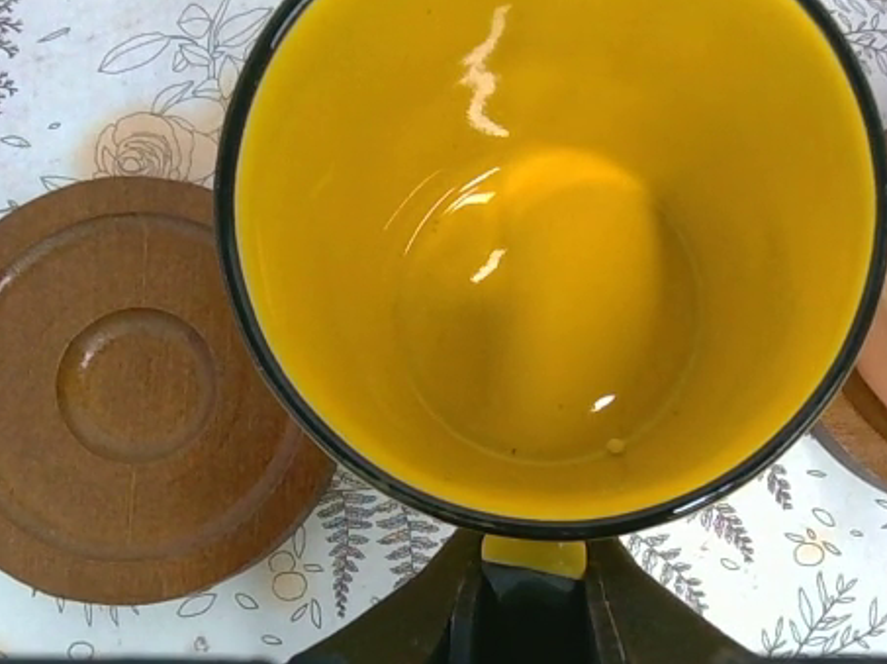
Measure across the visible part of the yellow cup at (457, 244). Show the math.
True size ≈ 8.5 cm
Edge pixels: (222, 244), (886, 244)
Apparent size = 886 - 222 = 664 px
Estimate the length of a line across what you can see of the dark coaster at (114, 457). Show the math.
True size ≈ 10.7 cm
Edge pixels: (12, 213), (183, 595)
Apparent size = √((183 - 12)² + (595 - 213)²) = 419 px
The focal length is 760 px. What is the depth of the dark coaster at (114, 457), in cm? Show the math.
Distance = focal length · true size / apparent size = 760 · 10.7 / 419 = 19.4 cm
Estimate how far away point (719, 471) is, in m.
0.10
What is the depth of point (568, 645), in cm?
11.1
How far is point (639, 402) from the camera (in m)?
0.15
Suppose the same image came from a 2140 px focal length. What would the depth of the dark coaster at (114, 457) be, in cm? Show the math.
Distance = focal length · true size / apparent size = 2140 · 10.7 / 419 = 54.6 cm
